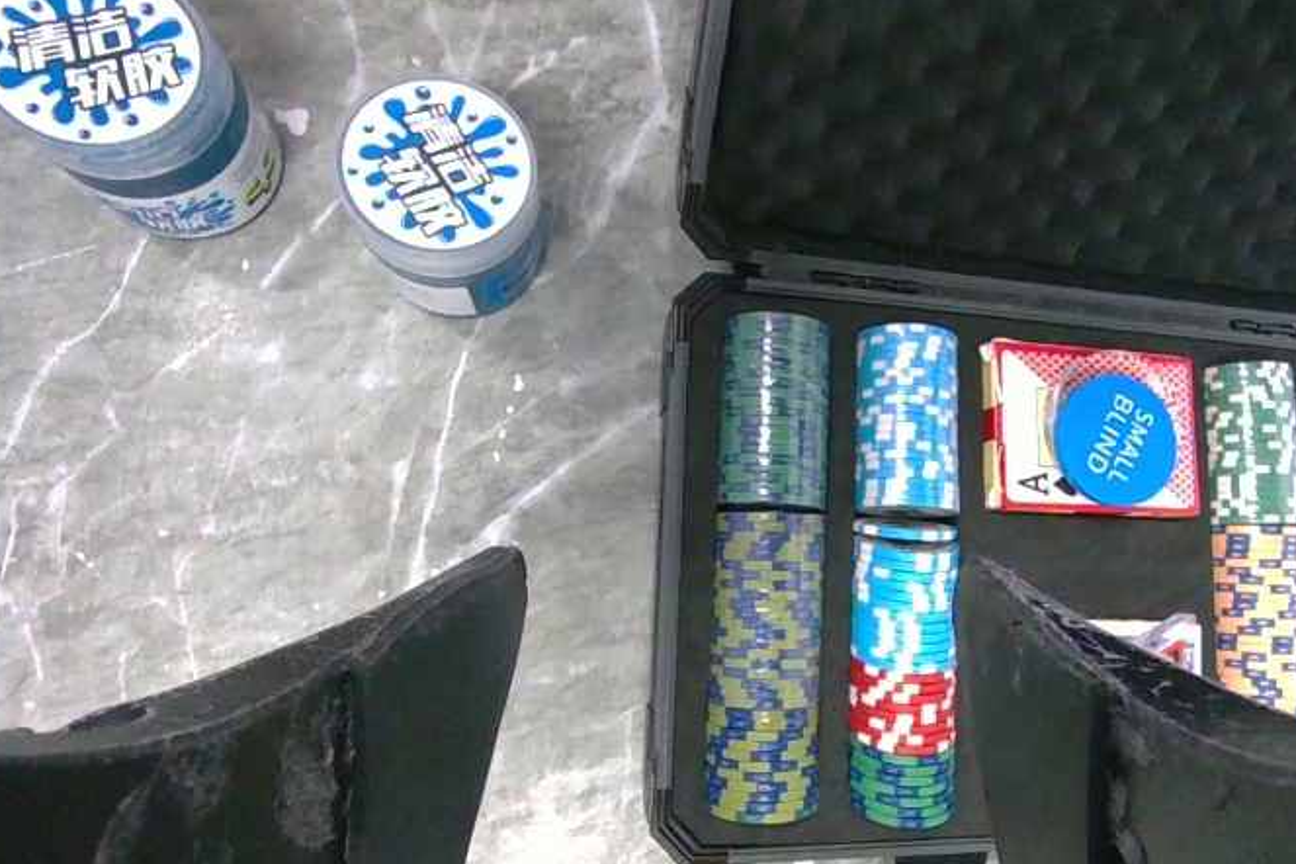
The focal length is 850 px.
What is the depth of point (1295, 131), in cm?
33.4
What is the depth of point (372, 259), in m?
0.333
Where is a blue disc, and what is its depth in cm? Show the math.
Position in the image: (1115, 427)
Edges: (1115, 374), (1115, 505)
Size in the image = 505 − 374 = 131 px
Actual size ≈ 5.0 cm
Depth = focal length × actual size / size in the image = 850 × 5.0 / 131 = 32.4 cm
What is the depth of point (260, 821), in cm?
7.3
